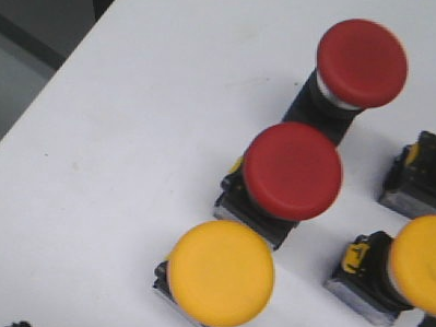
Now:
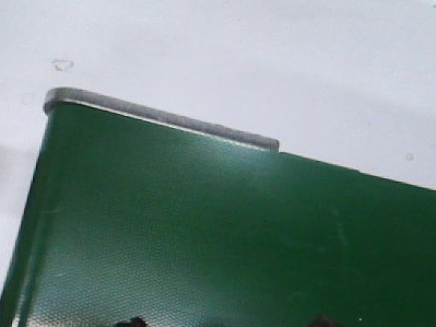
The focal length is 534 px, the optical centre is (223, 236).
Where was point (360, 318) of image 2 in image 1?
out of view
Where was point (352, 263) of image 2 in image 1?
out of view
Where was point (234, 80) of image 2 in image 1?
out of view
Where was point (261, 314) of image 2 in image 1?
out of view
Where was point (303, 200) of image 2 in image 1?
out of view
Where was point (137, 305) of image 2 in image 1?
out of view
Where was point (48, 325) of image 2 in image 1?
out of view
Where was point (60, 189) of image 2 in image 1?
out of view
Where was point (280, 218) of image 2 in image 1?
out of view
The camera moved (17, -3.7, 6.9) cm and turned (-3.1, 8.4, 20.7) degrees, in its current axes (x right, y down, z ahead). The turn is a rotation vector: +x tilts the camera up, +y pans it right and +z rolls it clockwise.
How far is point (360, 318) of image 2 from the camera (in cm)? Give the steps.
Match in image 1: out of view, so can't triangulate
Estimated depth ≈ 18.4 cm
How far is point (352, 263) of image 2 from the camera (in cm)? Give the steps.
Match in image 1: out of view, so can't triangulate
Estimated depth ≈ 18.7 cm
